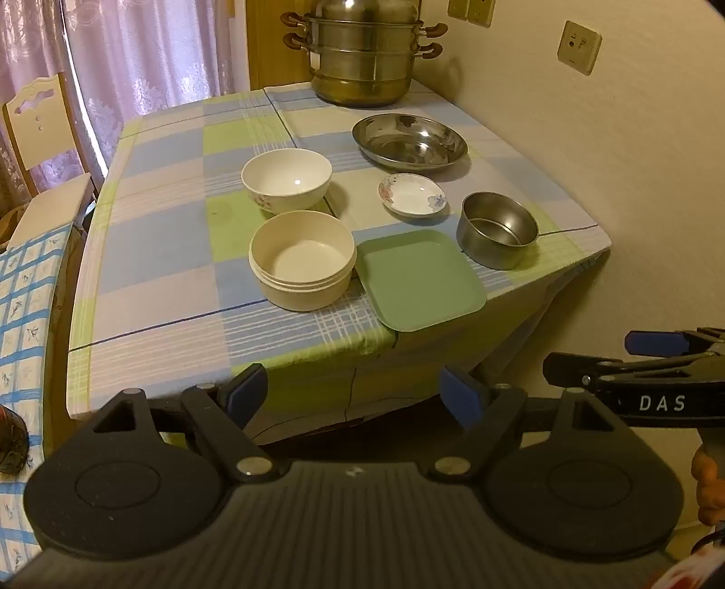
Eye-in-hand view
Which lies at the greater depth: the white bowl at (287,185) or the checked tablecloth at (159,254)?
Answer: the white bowl
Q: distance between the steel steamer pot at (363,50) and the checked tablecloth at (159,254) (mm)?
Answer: 586 mm
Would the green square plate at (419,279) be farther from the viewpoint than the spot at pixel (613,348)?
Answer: no
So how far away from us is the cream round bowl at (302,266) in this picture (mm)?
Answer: 408 mm
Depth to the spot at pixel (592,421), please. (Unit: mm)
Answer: 73 mm
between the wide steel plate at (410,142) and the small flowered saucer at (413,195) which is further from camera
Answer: the wide steel plate
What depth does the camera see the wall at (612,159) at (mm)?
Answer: 443 mm
